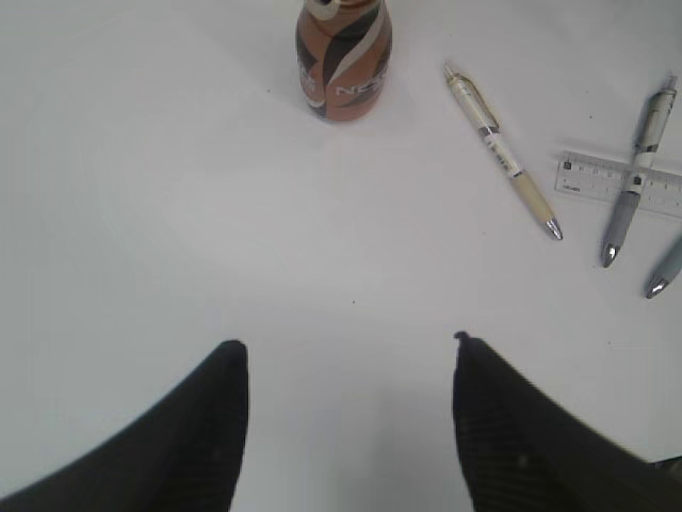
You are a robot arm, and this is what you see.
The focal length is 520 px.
distance from the surface at (104,60) to the coffee at (343,57) is roughly 194 mm
The picture puts the surface at (104,60) at a depth of 375 mm.
The camera is separated from the surface at (553,207) by 376 mm.
Seen from the camera, the coffee at (343,57) lies at a depth of 283 mm.
The camera's distance to the surface at (476,313) comes out to 366 mm.
